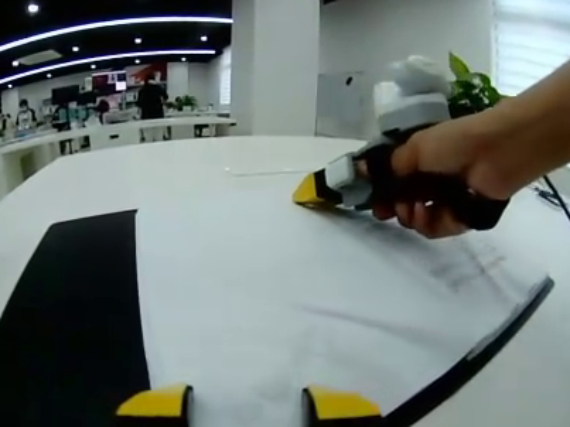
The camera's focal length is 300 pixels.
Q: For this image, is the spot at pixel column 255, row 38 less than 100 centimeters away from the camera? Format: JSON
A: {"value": false}
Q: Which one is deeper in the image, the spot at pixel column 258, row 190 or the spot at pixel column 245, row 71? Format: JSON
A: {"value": "spot at pixel column 245, row 71"}
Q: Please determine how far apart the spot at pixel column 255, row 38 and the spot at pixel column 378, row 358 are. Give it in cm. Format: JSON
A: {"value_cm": 294}
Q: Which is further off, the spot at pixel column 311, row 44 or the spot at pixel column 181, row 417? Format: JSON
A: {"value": "spot at pixel column 311, row 44"}
